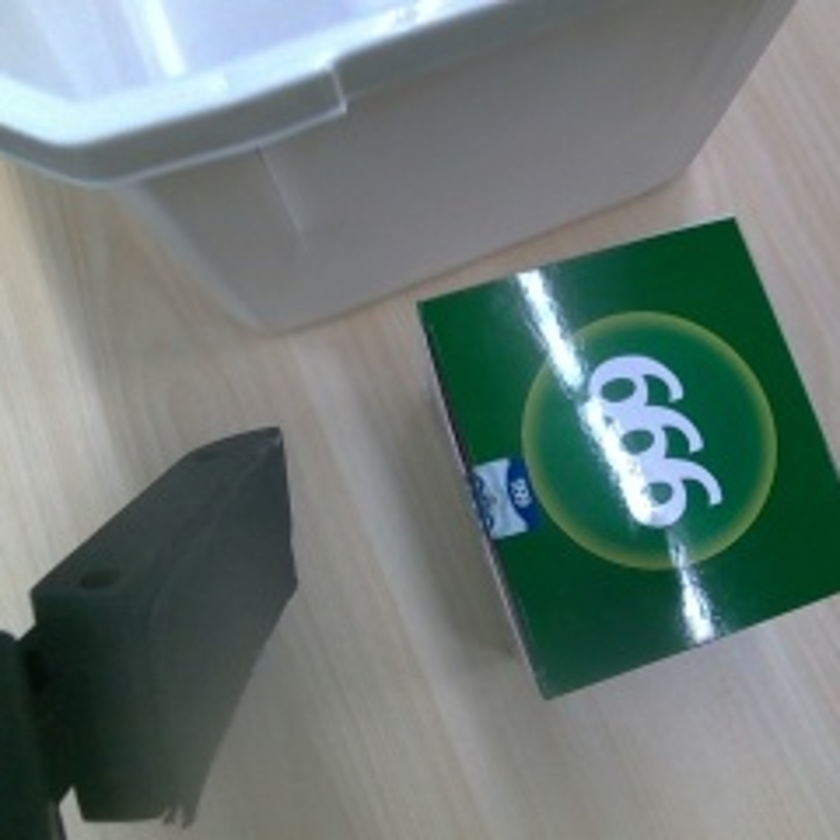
The real width of the green box is roughly 0.072 m.
